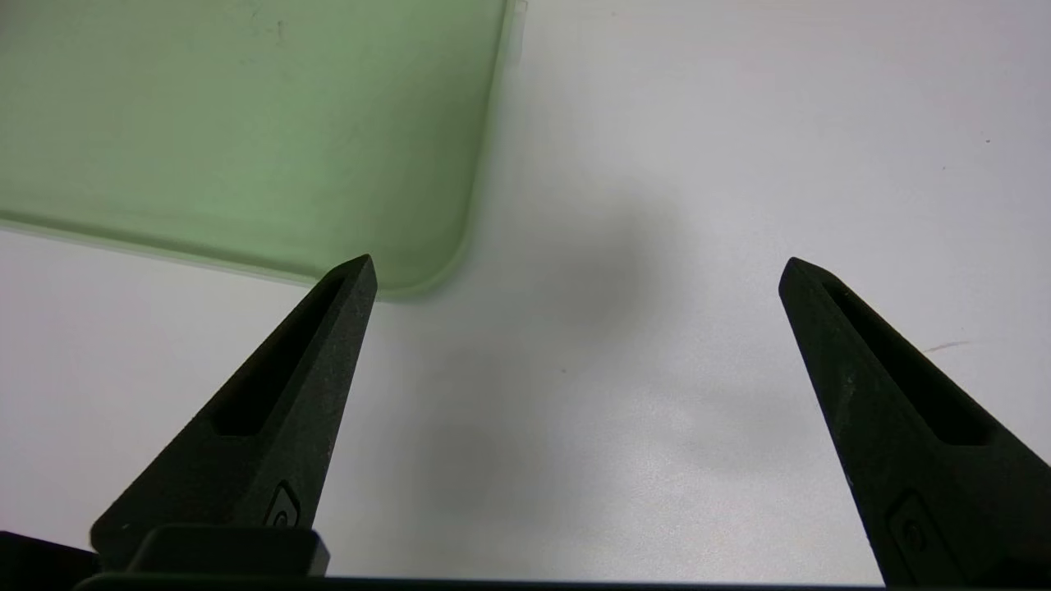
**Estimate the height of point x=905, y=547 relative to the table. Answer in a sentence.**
It's 150 millimeters up.

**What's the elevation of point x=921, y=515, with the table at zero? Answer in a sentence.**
It's 154 millimeters up.

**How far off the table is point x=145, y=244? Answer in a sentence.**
It's 0 millimeters up.

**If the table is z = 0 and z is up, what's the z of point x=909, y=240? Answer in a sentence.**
Its height is 0 millimeters.

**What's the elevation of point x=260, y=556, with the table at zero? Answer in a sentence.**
It's 178 millimeters up.

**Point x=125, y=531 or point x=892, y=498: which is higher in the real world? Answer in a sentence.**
It's point x=125, y=531.

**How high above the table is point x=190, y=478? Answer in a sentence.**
Its height is 169 millimeters.

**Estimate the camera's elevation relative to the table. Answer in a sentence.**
The camera is at 231 millimeters.

